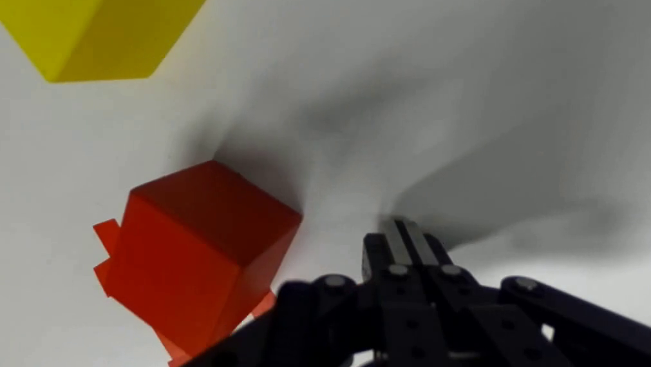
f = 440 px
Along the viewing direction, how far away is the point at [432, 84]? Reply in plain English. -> Somewhere near 15.3 centimetres.
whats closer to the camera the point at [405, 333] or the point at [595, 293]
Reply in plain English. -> The point at [405, 333] is closer to the camera.
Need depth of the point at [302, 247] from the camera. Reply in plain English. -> About 19.0 centimetres from the camera.
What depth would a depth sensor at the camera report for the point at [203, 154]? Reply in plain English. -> Depth: 19.6 centimetres.
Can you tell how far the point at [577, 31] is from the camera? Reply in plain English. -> That's 13.5 centimetres.
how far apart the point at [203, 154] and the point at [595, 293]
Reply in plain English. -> approx 16.1 centimetres
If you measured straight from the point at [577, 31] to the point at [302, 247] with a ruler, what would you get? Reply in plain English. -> roughly 12.4 centimetres
